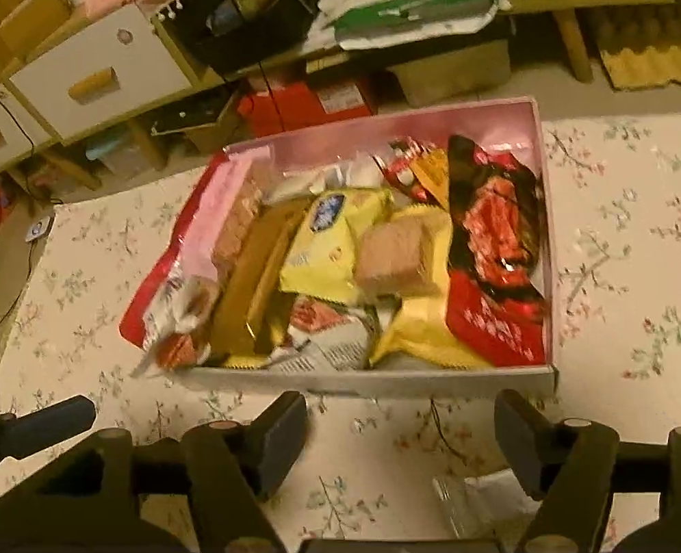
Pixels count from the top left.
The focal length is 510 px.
### Compute the depth of point 558,74 in camera coordinates. Give it in metres. Round it. Just the number.
0.80

### What's the range from the camera to point 456,85 (metres)? Round it. Just the number.
0.83

### Which one is closer up, point 538,348 or point 98,176?
point 538,348

### Give me the depth of point 515,293. Give it in metres. Round it. Just the number.
0.27

